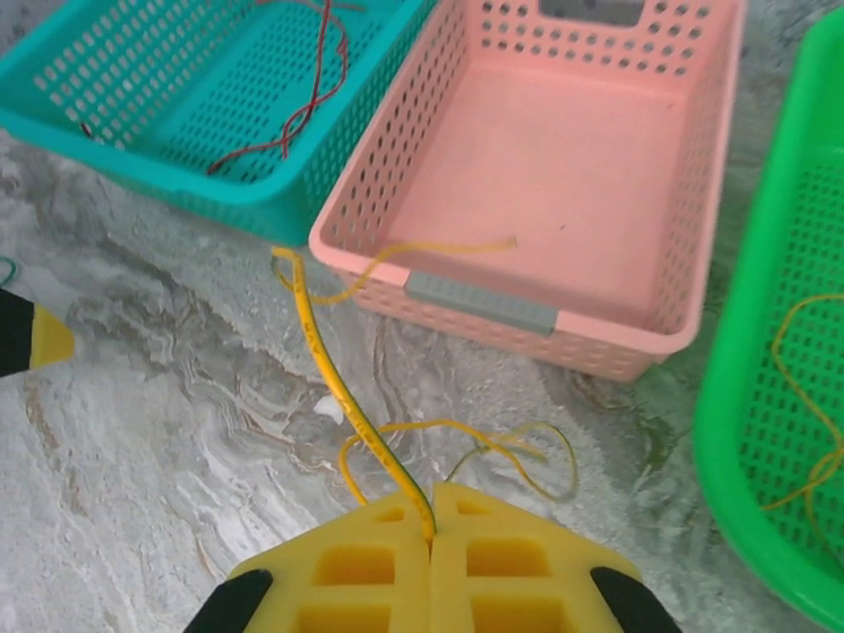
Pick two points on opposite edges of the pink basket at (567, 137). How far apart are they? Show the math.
Actual span: about 20.9 cm
Opposite edges: (363, 137), (720, 197)
Span in the image = sqrt((720 - 363)^2 + (197 - 137)^2) = 362 px
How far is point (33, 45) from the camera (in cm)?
36.5
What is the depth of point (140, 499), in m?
0.315
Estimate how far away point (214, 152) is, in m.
0.443
